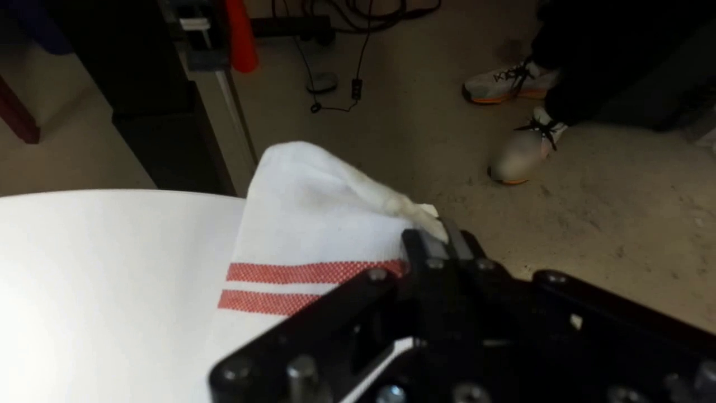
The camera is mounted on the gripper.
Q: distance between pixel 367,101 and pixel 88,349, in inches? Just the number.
45.8
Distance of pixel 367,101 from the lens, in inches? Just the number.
51.4
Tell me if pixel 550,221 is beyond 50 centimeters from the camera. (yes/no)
Yes
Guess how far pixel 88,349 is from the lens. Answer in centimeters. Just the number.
23.0
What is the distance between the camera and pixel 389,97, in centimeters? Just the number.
131.8
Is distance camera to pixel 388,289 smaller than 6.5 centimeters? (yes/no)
No
